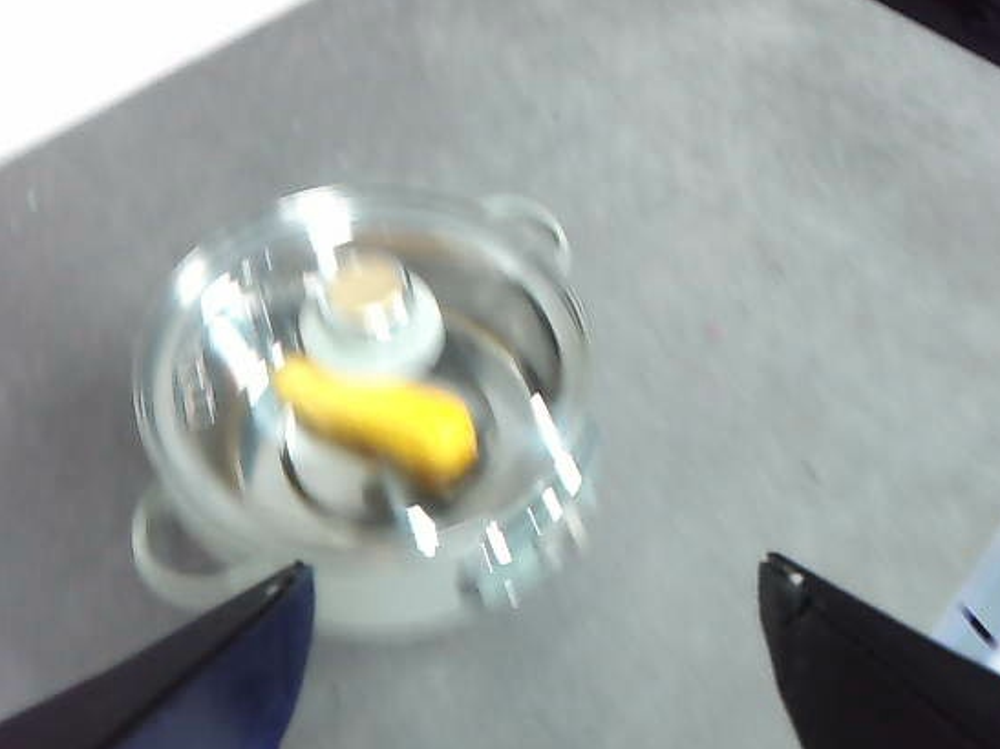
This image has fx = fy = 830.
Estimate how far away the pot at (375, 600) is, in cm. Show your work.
True size ≈ 23.0 cm
Edges: (133, 410), (585, 416)
Apparent size = √((585 - 133)² + (416 - 410)²) = 452 px
Distance = focal length · true size / apparent size = 830 · 23.0 / 452 = 42.2 cm
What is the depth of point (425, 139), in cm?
72.1
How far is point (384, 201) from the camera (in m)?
0.503
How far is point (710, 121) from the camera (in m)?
0.754
